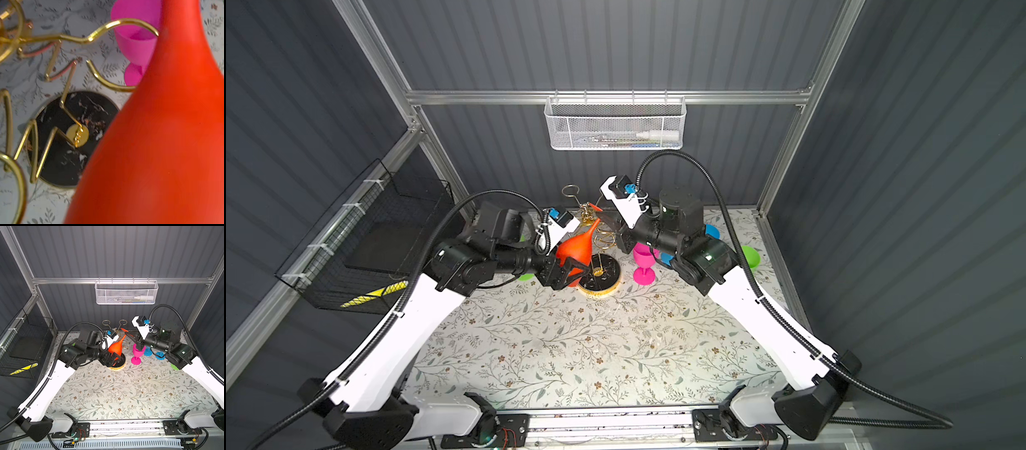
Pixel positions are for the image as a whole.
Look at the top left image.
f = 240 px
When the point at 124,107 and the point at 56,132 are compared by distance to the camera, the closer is the point at 124,107.
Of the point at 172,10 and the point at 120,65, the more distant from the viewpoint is the point at 120,65.
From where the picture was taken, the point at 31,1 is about 22.5 in away.
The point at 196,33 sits 2.3 in from the camera.
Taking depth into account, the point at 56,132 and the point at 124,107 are 15.4 in apart.
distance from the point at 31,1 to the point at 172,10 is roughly 22.8 in
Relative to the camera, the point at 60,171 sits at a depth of 16.9 in.
